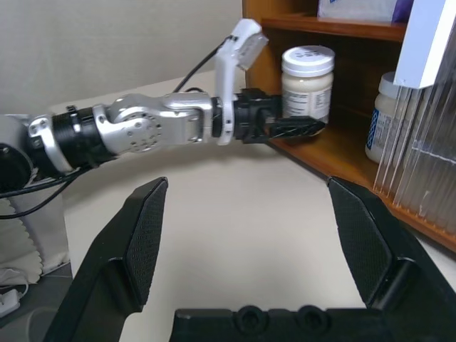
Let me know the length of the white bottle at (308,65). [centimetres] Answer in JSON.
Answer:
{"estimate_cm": 7.8}
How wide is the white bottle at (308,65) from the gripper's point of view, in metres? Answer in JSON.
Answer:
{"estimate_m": 0.052}
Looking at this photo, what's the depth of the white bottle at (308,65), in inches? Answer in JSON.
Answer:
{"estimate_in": 11.0}
